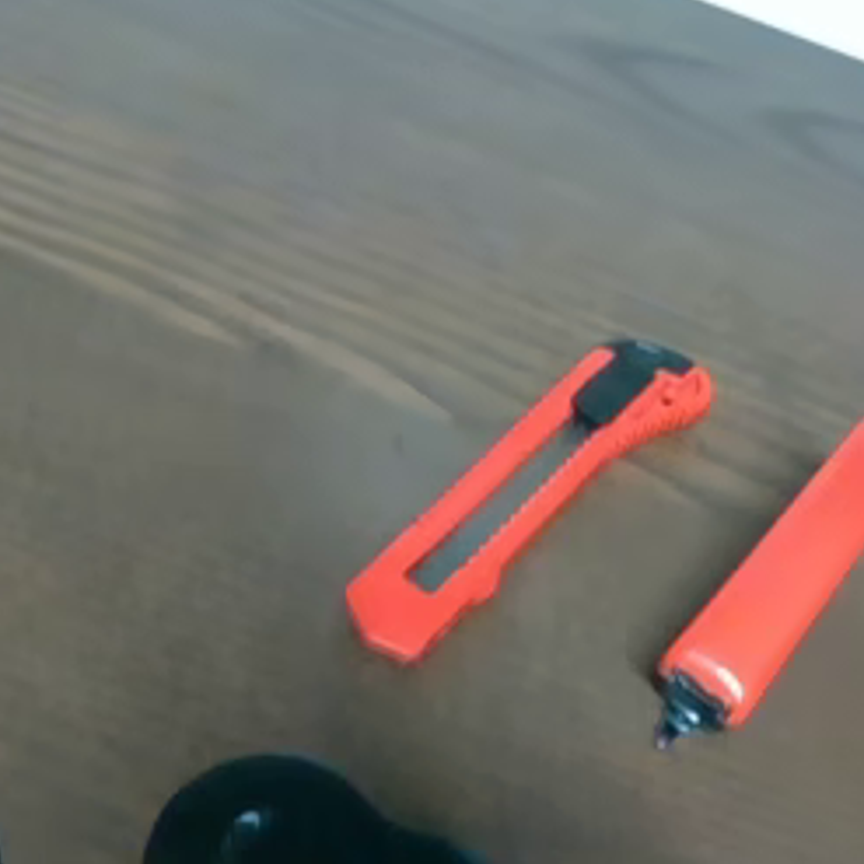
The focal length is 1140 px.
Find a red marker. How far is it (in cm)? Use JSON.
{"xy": [736, 645], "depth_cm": 25.6}
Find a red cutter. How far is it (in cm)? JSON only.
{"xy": [634, 390], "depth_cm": 32.6}
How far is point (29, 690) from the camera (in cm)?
23.4
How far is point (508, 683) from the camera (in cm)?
26.7
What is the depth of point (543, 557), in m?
0.30
